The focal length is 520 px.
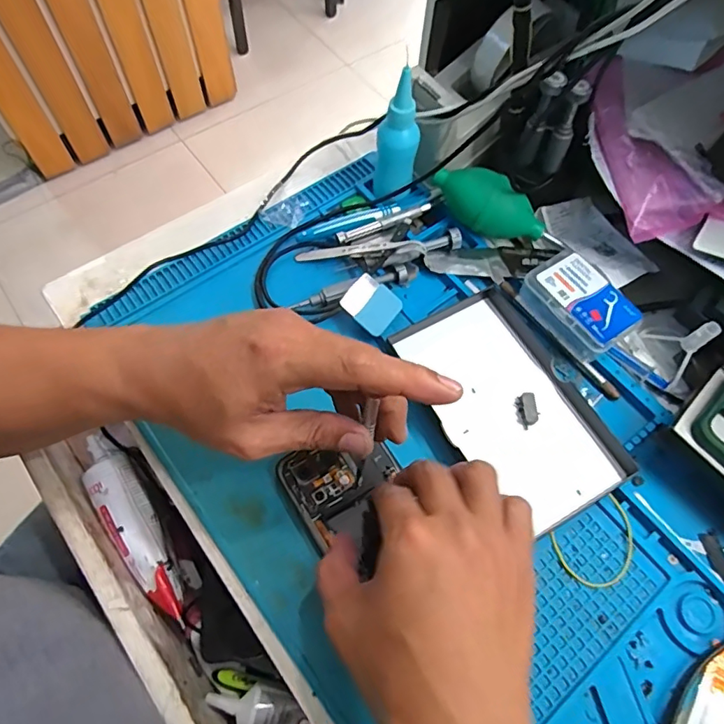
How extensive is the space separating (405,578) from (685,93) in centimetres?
40.6

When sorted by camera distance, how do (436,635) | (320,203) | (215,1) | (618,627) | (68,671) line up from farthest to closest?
(215,1) > (320,203) > (618,627) > (68,671) > (436,635)

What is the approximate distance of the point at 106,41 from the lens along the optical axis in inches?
53.91

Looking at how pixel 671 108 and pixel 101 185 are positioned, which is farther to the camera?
pixel 101 185

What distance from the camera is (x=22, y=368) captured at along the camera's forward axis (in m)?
0.294

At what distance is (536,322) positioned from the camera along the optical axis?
42.6 centimetres

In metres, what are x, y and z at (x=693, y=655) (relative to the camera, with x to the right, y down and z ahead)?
(0.213, 0.188, 0.326)

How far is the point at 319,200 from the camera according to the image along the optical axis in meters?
0.480

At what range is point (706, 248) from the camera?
36.2 centimetres

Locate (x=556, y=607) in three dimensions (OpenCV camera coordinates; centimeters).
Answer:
(12.9, 16.3, 33.8)

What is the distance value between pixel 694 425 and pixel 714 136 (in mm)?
210

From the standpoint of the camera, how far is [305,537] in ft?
1.149

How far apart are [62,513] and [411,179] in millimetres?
384

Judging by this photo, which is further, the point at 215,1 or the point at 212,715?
the point at 215,1

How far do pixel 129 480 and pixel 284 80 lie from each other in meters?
1.590

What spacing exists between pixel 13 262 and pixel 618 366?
1640 mm

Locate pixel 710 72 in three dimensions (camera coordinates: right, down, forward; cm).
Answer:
(27.2, -22.6, 40.5)

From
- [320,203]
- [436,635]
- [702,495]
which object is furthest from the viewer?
[320,203]

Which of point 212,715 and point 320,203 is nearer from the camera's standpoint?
point 212,715

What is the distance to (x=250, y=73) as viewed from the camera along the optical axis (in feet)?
5.388

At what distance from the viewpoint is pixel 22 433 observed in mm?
315

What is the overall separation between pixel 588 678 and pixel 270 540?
0.221 meters

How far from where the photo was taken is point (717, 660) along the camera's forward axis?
320 mm
